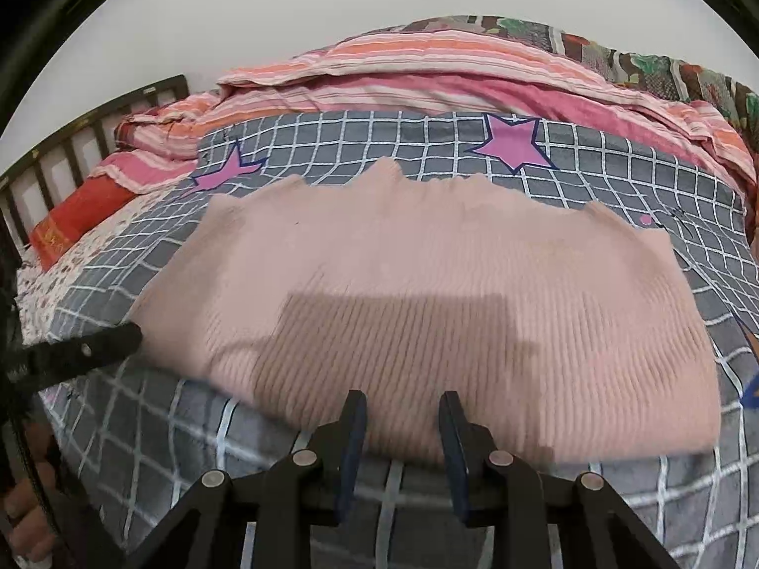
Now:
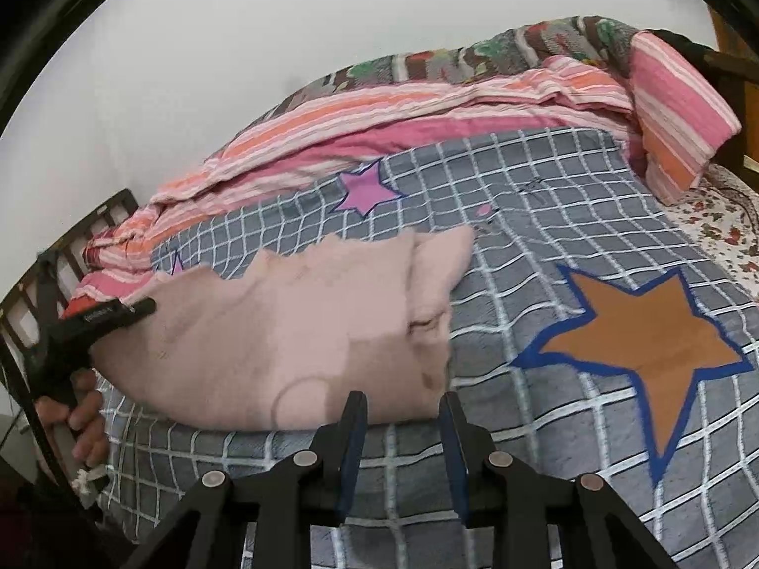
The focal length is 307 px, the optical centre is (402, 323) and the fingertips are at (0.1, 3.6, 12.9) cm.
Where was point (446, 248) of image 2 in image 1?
[660, 250]
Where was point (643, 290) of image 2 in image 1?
out of view
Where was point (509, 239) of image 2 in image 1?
[684, 264]
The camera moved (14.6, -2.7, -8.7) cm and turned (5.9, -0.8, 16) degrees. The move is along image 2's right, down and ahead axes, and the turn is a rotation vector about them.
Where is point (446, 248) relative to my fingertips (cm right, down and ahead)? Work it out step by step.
In image 1: (660, 250)
Lens distortion: too large to triangulate
Depth by eye ≈ 26.1 cm
Right of the camera = (x − centre x) × depth / focal length = (446 − 402) × 26.1 / 307 = 3.7 cm
Down from the camera = (y − centre y) × depth / focal length = (248 − 323) × 26.1 / 307 = -6.4 cm
Offset = (right, down, depth) − fingertips = (3.7, -6.4, 26.1) − (0.1, 3.6, 12.9) = (3.6, -10.0, 13.2) cm
Is that point where the fingertips would close? no
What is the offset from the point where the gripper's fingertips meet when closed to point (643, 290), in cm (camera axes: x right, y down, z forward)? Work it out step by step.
In image 1: out of view, so can't triangulate
Depth by eye ≈ 18.9 cm
Right of the camera ≈ 19.3 cm
Down from the camera ≈ -2.6 cm
Offset = (right, down, depth) − fingertips = (19.3, -2.6, 18.9) − (0.1, 3.6, 12.9) = (19.2, -6.2, 6.0) cm
Is that point where the fingertips would close? no
